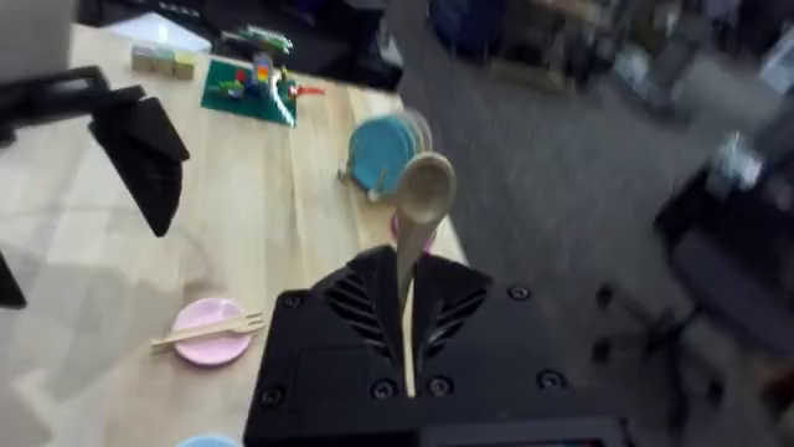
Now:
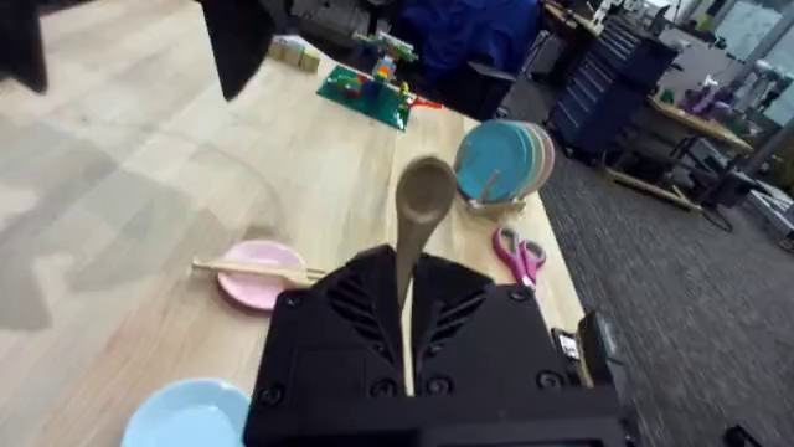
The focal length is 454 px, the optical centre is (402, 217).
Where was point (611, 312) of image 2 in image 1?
[505, 207]
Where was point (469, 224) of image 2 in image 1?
[370, 214]
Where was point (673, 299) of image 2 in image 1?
[555, 183]
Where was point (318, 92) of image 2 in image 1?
[202, 104]
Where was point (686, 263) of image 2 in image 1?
[564, 147]
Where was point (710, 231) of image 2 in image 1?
[582, 110]
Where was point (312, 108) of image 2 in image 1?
[202, 128]
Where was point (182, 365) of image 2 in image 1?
[174, 430]
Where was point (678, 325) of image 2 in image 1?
[560, 206]
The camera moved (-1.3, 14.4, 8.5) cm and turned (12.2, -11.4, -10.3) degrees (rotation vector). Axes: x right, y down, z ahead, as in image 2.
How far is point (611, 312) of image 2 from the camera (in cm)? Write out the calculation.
Match in image 1: (505, 207)
Lens distortion: small
With the camera's turn undone = (505, 207) rotated by (-12.2, 11.4, 10.3) degrees = (600, 337)
Disparity in y = 337 - 312 = 25 px
Pixels from centre = 337 - 217 = 120 px
Depth = (focal length · move down - pixels from centre · move ahead) / disparity = (454 · 14.4 - 120 · 8.5) / 25 = (6537.6 - 1020) / 25 = 5517.6 / 25 = 220.7 cm
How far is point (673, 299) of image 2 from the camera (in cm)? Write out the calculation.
Match in image 1: (555, 183)
Lens distortion: small
With the camera's turn undone = (555, 183) rotated by (-12.2, 11.4, 10.3) degrees = (662, 321)
Disparity in y = 321 - 299 = 22 px
Pixels from centre = 321 - 217 = 104 px
Depth = (focal length · move down - pixels from centre · move ahead) / disparity = (454 · 14.4 - 104 · 8.5) / 22 = (6537.6 - 884) / 22 = 5653.6 / 22 = 257.0 cm
